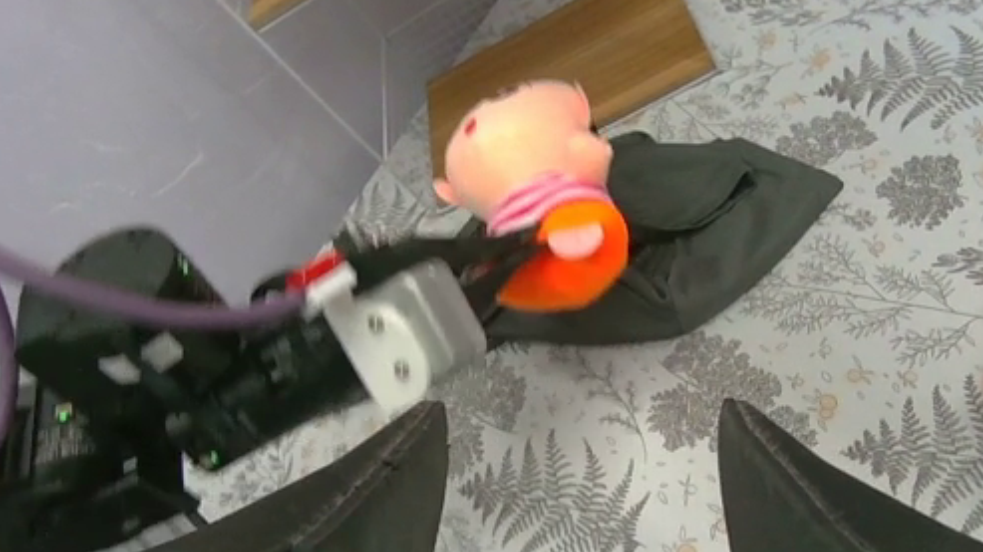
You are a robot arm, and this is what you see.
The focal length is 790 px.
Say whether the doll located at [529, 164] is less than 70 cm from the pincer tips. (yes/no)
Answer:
Yes.
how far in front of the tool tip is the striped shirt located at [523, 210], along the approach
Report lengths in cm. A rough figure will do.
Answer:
26
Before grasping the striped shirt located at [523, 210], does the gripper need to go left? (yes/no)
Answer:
Yes.
